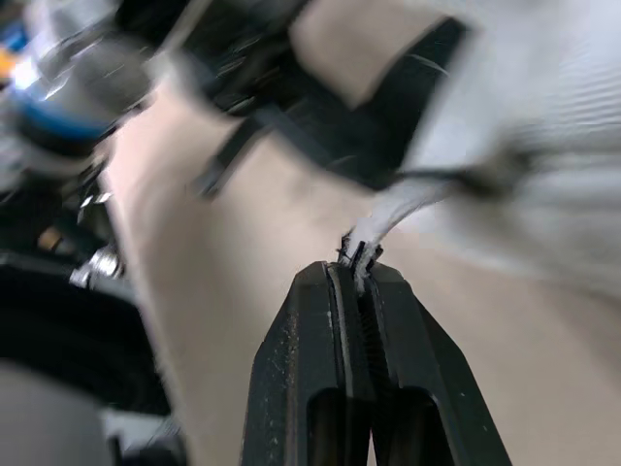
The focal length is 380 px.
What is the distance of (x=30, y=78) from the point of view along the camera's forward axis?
0.662 feet

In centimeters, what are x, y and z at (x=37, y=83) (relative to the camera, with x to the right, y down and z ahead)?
(-15.0, -8.2, 20.3)

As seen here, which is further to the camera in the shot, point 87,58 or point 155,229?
point 155,229

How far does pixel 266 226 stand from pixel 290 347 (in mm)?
142

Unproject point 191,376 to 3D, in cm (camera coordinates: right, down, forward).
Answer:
(-6.7, 7.9, 20.9)

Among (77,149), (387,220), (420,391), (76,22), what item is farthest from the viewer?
(77,149)

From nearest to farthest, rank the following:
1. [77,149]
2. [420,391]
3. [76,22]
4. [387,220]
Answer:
[420,391] < [387,220] < [76,22] < [77,149]

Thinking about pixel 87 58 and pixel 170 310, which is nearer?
pixel 87 58

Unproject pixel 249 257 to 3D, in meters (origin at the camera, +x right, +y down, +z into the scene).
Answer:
(-0.034, 0.013, 0.204)

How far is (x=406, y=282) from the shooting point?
0.076 meters

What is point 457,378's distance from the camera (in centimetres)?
6.1

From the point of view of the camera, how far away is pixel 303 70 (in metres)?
0.139

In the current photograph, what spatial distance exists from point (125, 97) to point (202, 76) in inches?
4.08

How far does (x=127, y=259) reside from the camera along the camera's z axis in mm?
312

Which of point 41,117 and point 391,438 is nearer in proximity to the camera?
point 391,438

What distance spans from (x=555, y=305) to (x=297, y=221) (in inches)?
4.56

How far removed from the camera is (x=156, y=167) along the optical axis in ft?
1.082

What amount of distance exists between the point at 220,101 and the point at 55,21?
0.363 ft

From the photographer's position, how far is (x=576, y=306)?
9.7 cm

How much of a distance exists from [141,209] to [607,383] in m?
0.327

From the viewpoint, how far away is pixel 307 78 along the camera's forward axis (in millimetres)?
137

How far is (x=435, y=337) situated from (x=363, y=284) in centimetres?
1.8

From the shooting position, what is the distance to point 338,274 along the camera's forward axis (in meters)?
0.078
